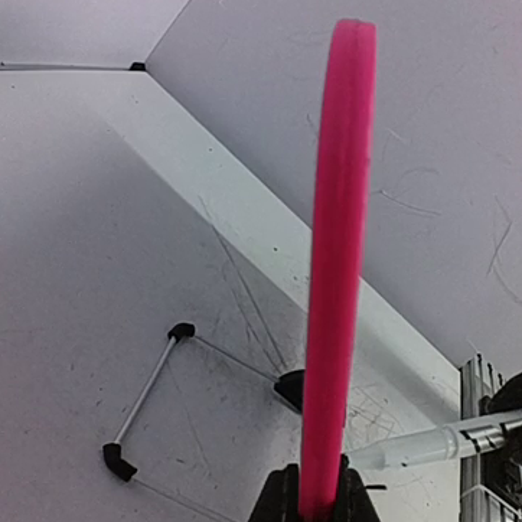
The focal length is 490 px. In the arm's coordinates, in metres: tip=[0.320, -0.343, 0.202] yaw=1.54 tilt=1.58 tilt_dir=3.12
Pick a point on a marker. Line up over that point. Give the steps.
Marker: pixel (446, 443)
Spot straight below the gripper: below the picture
Error right in the picture ≈ 0.029 m
Error up in the picture ≈ 0.017 m
Picture right, in the arm's axes = (cos(yaw), sin(yaw)) = (cos(1.54), sin(1.54)) = (0.031, 1.000)
Picture up, in the arm's axes = (-sin(yaw), cos(yaw)) = (-1.000, 0.031)
Move = error right × picture right + error up × picture up = 0.029 × (0.031, 1.000) + 0.017 × (-1.000, 0.031) = (-0.016, 0.030) m
Target = tip + move = (0.320, -0.343) + (-0.016, 0.030) = (0.304, -0.313) m
Length of the move = √((-0.016)² + 0.030²) = 0.034 m
Lined up before the move (within 0.02 m)? 0.034 ≥ 0.02, so no
